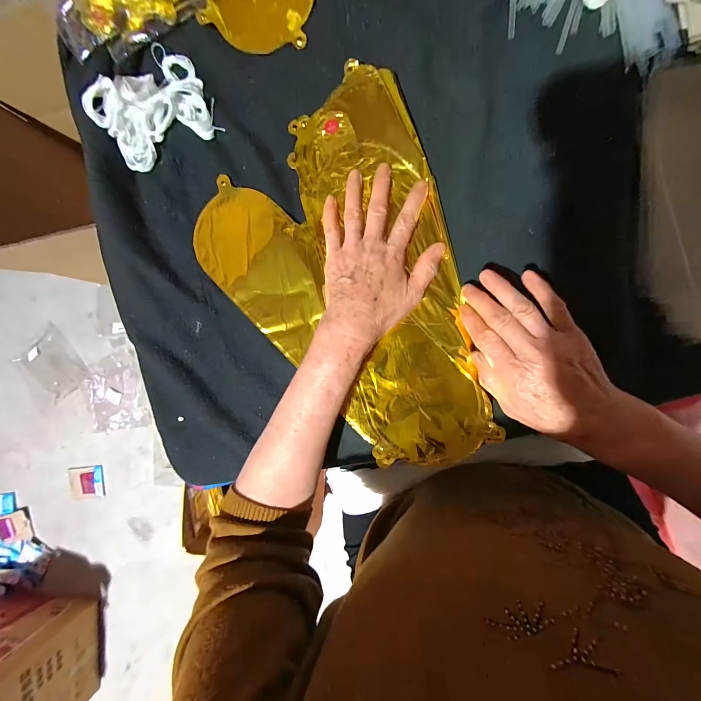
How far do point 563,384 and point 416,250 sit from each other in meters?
0.185

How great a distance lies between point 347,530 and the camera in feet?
1.708

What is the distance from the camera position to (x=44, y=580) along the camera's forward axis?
1.245 m

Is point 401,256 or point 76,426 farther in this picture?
point 76,426

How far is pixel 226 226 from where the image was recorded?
36.4cm

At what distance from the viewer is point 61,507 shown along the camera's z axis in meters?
1.228

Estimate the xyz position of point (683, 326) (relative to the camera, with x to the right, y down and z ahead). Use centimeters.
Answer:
(30.1, -2.1, 29.1)

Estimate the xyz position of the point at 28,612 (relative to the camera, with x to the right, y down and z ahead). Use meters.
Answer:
(-1.216, 0.989, 1.213)

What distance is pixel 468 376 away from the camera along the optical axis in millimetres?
329

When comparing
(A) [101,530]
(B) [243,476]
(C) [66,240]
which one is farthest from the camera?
(A) [101,530]

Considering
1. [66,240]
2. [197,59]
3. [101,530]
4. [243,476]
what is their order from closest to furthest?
1. [243,476]
2. [197,59]
3. [66,240]
4. [101,530]

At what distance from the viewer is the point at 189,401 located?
1.255 ft

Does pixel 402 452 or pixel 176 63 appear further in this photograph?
pixel 176 63

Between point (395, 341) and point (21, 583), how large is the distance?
70.76 inches

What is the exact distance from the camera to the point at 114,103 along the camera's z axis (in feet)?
1.144

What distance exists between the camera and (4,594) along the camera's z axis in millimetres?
1204

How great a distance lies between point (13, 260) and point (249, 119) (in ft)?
2.423

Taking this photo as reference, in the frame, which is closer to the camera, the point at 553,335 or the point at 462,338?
the point at 553,335

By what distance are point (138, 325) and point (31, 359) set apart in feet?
4.206

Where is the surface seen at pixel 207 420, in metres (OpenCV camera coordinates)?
(-0.169, 0.083, 0.382)

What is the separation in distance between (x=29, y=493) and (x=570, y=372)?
6.048 ft

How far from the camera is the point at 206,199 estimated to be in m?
0.372

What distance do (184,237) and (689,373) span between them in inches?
20.95
